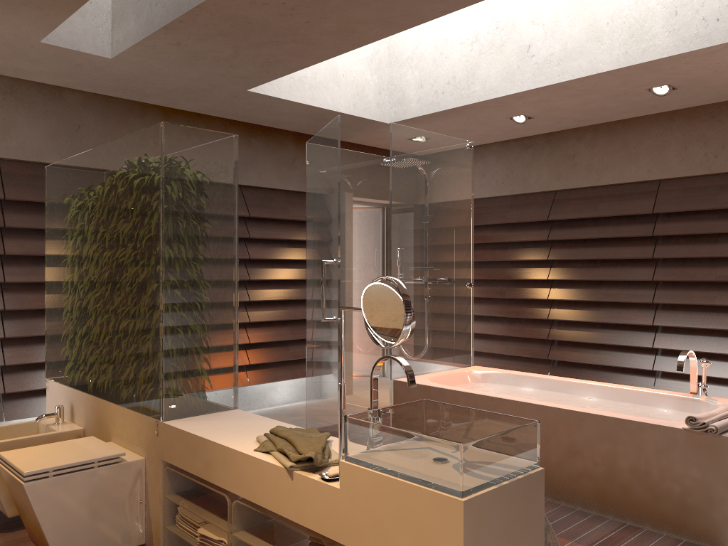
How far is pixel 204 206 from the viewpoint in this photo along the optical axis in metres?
2.64

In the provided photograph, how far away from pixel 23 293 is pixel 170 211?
251cm

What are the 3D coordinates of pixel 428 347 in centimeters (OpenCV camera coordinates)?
(45, 52, 443)

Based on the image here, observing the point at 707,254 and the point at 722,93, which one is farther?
the point at 707,254

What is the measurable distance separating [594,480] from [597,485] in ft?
0.09

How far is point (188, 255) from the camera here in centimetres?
259

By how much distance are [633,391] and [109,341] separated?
299 centimetres

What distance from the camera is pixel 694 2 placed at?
144 inches

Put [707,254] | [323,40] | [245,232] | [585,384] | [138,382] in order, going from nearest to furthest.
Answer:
[138,382], [323,40], [585,384], [707,254], [245,232]

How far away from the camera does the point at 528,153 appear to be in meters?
6.25

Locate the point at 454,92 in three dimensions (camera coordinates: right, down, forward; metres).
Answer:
(0.71, -1.42, 4.94)

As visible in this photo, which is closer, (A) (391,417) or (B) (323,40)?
(A) (391,417)

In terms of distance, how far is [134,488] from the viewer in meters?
2.61

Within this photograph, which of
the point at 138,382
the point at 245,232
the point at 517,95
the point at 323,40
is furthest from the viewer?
the point at 245,232

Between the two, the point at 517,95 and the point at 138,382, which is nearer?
the point at 138,382

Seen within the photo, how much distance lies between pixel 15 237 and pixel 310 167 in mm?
2120

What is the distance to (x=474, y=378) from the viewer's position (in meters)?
4.52

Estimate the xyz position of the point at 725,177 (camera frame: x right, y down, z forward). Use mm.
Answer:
(2884, -763, 5030)

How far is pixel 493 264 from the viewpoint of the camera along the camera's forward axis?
21.5 feet

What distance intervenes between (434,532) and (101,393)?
2040 mm

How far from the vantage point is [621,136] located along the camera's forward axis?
5.57m

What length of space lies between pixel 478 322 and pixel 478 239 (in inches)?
34.6

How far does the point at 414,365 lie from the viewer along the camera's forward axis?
4327 mm
